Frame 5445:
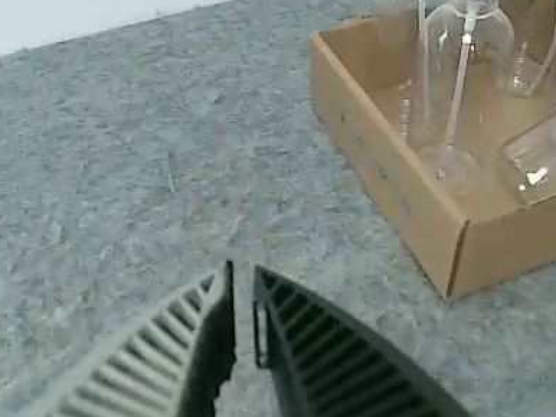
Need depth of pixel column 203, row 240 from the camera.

Depth: 313 mm.

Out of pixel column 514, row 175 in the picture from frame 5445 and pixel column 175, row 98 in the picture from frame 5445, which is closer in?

That's pixel column 514, row 175 in the picture from frame 5445.

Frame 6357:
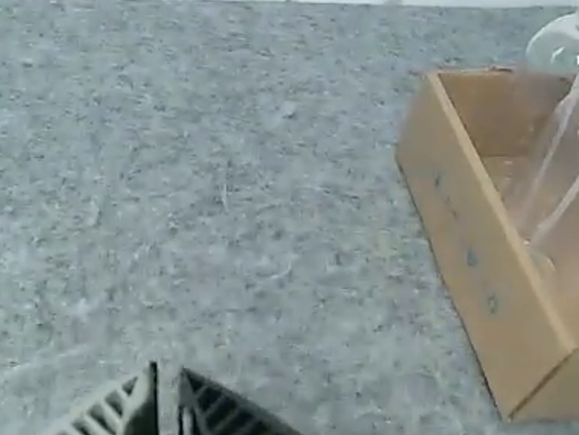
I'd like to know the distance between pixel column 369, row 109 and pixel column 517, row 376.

roughly 190 mm

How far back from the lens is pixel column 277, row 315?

Roughly 288 mm from the viewpoint.

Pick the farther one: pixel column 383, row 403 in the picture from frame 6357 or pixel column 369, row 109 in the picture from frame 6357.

Pixel column 369, row 109 in the picture from frame 6357, it's more distant.

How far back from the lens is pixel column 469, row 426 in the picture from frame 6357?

About 265 mm.

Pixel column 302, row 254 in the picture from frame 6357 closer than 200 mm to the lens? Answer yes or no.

no

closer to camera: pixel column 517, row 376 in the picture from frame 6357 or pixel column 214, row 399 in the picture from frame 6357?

Pixel column 214, row 399 in the picture from frame 6357 is closer.

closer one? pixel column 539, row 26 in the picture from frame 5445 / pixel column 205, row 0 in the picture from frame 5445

Going with pixel column 539, row 26 in the picture from frame 5445.

